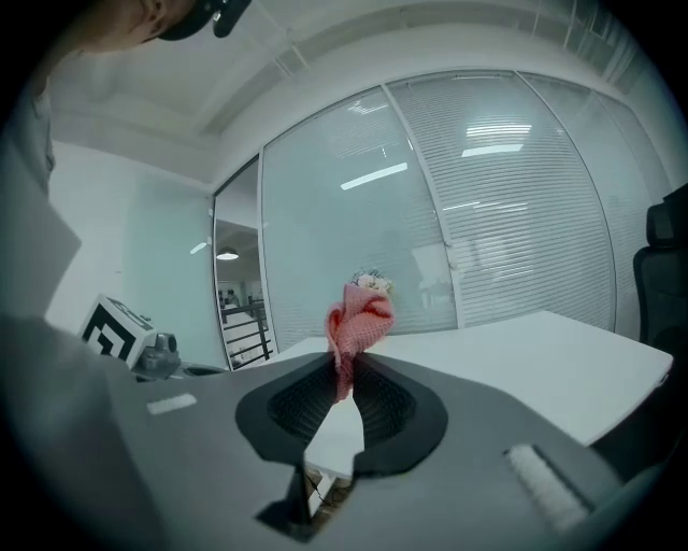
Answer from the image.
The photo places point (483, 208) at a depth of 22.2 in.
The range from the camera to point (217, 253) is 60.6 in.
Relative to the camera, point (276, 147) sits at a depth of 43.7 in.
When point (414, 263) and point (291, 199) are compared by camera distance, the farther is point (291, 199).
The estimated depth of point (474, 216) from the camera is 22.9 in.
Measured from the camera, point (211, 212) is 60.3 in away.
